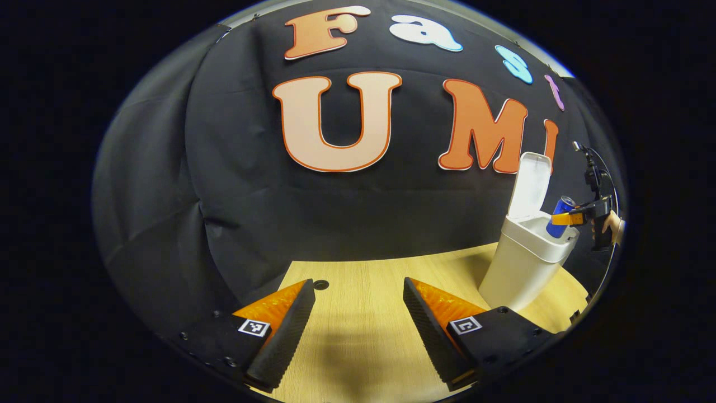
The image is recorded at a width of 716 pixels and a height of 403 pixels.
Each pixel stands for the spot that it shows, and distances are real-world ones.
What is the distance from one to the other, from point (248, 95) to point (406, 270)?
0.809m

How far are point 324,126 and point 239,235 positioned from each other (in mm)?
424

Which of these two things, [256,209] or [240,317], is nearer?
[240,317]

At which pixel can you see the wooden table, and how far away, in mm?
(363, 314), 427 mm

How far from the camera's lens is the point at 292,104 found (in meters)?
0.367

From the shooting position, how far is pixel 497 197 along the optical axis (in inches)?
19.91

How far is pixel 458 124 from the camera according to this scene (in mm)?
386

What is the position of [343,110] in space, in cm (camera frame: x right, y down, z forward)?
(-3.5, -26.3, 38.0)

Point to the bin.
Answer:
(523, 268)

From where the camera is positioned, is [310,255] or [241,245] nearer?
[241,245]

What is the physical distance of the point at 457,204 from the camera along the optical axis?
516 millimetres

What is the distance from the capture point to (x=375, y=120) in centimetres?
39.0

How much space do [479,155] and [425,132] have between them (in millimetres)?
192

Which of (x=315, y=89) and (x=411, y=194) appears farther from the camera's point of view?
(x=411, y=194)

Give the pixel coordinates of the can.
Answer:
(565, 205)

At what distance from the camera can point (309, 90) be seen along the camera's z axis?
34.9 centimetres

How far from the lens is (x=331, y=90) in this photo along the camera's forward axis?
35.2 centimetres

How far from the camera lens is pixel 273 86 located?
33.8cm

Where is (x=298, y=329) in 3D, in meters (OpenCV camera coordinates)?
(-0.040, 0.097, 0.090)

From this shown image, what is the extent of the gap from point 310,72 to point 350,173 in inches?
13.21
